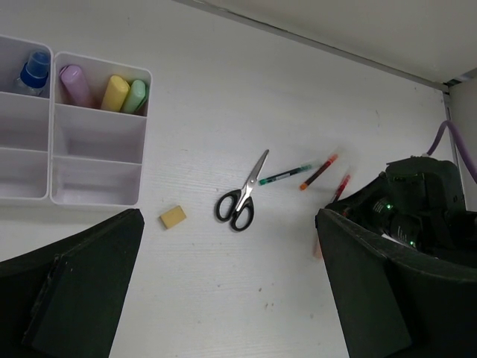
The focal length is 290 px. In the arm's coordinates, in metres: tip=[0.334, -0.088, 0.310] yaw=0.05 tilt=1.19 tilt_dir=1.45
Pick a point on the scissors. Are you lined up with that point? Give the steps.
Scissors: at (242, 201)
Where the gripper would land if lowered vertically: (153, 245)
Error right in the image ≈ 0.135 m
Error up in the image ≈ 0.072 m
Image right, in the arm's axes = (cos(yaw), sin(yaw)) = (cos(0.05), sin(0.05)) = (0.999, 0.050)
Image up, in the arm's axes = (-sin(yaw), cos(yaw)) = (-0.050, 0.999)
Move = error right · image right + error up · image up = 0.135 · (0.999, 0.050) + 0.072 · (-0.050, 0.999) = (0.131, 0.079) m
Goal = tip + move = (0.334, -0.088) + (0.131, 0.079) = (0.465, -0.009) m
Length of the move = √(0.131² + 0.079²) = 0.153 m
Lined up (within 0.02 m)? 0.153 ≥ 0.02, so no
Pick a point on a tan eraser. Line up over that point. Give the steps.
Tan eraser: at (171, 218)
Where the gripper would land if lowered vertically: (153, 245)
Error right in the image ≈ 0.021 m
Error up in the image ≈ 0.039 m
Image right, in the arm's axes = (cos(yaw), sin(yaw)) = (cos(0.05), sin(0.05)) = (0.999, 0.050)
Image up, in the arm's axes = (-sin(yaw), cos(yaw)) = (-0.050, 0.999)
Move = error right · image right + error up · image up = 0.021 · (0.999, 0.050) + 0.039 · (-0.050, 0.999) = (0.019, 0.040) m
Goal = tip + move = (0.334, -0.088) + (0.019, 0.040) = (0.353, -0.048) m
Length of the move = √(0.019² + 0.040²) = 0.044 m
Already lined up (within 0.02 m)? 0.044 ≥ 0.02, so no
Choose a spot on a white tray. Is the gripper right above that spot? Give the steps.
White tray: at (90, 148)
Where the gripper would land if lowered vertically: (153, 245)
Error right in the image ≈ -0.096 m
Error up in the image ≈ 0.129 m
Image right, in the arm's axes = (cos(yaw), sin(yaw)) = (cos(0.05), sin(0.05)) = (0.999, 0.050)
Image up, in the arm's axes = (-sin(yaw), cos(yaw)) = (-0.050, 0.999)
Move = error right · image right + error up · image up = -0.096 · (0.999, 0.050) + 0.129 · (-0.050, 0.999) = (-0.102, 0.124) m
Goal = tip + move = (0.334, -0.088) + (-0.102, 0.124) = (0.232, 0.036) m
Length of the move = √((-0.102)² + 0.124²) = 0.161 m
Lined up (within 0.02 m)? 0.161 ≥ 0.02, so no
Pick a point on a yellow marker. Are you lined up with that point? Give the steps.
Yellow marker: at (118, 87)
Where the gripper would land if lowered vertically: (153, 245)
Error right in the image ≈ -0.066 m
Error up in the image ≈ 0.165 m
Image right, in the arm's axes = (cos(yaw), sin(yaw)) = (cos(0.05), sin(0.05)) = (0.999, 0.050)
Image up, in the arm's axes = (-sin(yaw), cos(yaw)) = (-0.050, 0.999)
Move = error right · image right + error up · image up = -0.066 · (0.999, 0.050) + 0.165 · (-0.050, 0.999) = (-0.074, 0.162) m
Goal = tip + move = (0.334, -0.088) + (-0.074, 0.162) = (0.260, 0.074) m
Length of the move = √((-0.074)² + 0.162²) = 0.178 m
Lined up (within 0.02 m)? 0.178 ≥ 0.02, so no
